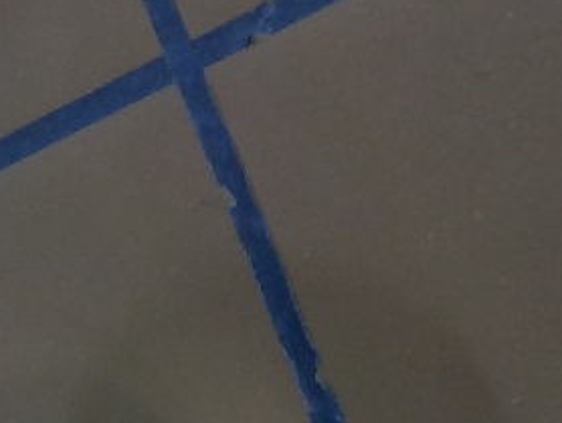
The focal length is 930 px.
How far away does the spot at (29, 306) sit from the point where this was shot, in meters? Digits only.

0.303

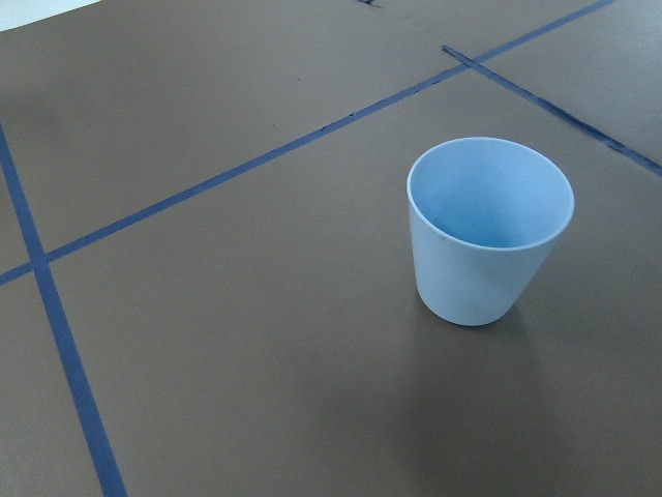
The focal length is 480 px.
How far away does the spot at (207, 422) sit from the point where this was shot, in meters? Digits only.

0.256

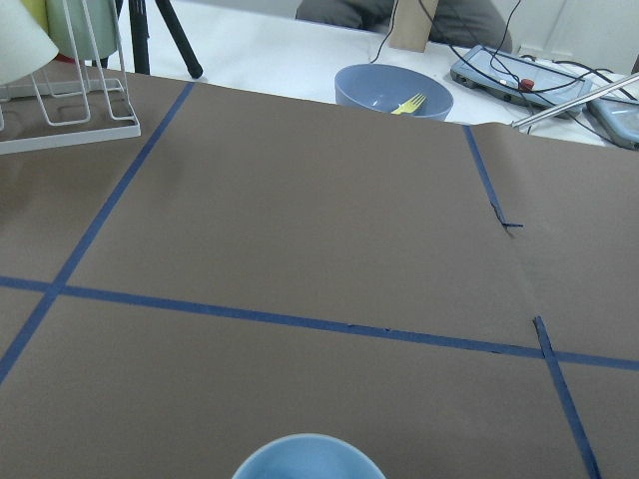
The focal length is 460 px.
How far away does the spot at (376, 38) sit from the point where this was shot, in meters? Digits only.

1.226

